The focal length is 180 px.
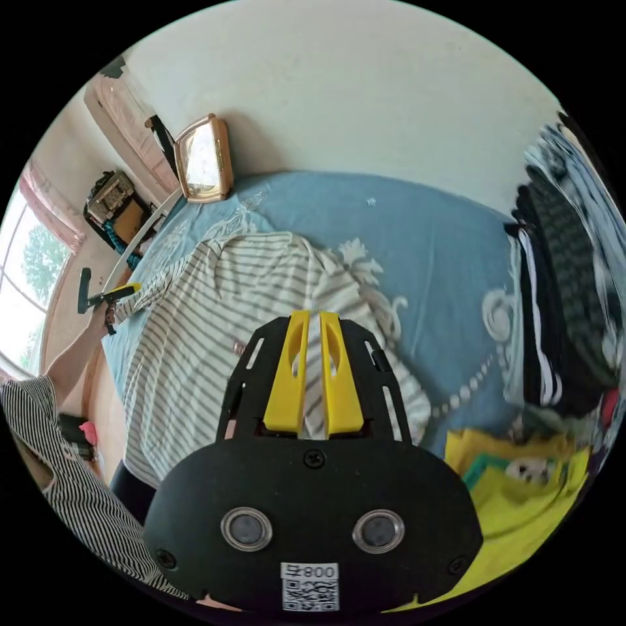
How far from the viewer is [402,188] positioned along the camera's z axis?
1.303 ft

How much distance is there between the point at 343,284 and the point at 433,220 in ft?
0.908

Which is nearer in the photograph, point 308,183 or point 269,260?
point 269,260

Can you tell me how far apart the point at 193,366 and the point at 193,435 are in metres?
0.150

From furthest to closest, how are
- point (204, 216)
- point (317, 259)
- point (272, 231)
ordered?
point (204, 216) > point (272, 231) > point (317, 259)

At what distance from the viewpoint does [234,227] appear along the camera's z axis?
0.510 metres

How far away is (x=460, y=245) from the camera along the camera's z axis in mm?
302

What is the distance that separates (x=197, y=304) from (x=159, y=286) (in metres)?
0.271

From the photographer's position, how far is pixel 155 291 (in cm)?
49.5

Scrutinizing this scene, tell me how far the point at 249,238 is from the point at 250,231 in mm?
35

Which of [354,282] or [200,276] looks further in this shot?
[200,276]

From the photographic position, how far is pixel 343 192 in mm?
440

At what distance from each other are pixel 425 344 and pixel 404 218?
292 millimetres

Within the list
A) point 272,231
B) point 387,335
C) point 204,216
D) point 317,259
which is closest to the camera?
point 387,335

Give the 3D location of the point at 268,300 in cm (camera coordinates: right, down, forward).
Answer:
(-9.3, -3.5, 35.9)

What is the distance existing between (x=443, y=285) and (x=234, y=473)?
37.3cm

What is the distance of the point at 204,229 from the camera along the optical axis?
0.572 m

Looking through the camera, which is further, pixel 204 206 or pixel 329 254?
pixel 204 206

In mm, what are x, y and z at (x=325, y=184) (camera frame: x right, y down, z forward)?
(31, -412, 476)

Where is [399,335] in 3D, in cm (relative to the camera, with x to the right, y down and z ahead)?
(13.8, 2.8, 27.9)

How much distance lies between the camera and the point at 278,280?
0.371 m

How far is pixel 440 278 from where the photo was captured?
0.291 meters

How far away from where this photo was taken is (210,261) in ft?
1.485
